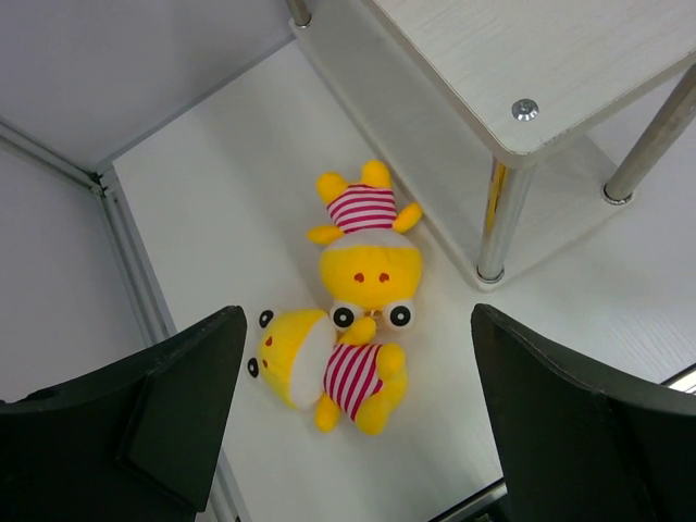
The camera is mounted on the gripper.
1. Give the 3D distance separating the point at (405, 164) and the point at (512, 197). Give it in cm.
26.6 cm.
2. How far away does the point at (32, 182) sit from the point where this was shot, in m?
0.626 m.
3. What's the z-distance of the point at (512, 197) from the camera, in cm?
27.1 cm.
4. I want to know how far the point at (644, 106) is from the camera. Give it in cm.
53.6 cm.
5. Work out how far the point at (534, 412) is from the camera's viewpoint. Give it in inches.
3.8 in.
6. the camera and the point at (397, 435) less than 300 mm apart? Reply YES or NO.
NO.
